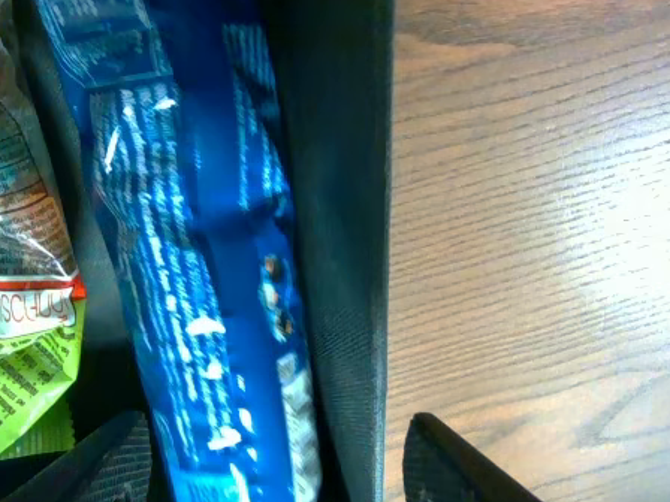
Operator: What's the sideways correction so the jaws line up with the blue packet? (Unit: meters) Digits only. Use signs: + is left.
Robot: 0.022
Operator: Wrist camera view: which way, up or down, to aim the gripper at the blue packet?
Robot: up
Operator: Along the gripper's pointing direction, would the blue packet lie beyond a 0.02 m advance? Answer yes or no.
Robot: yes
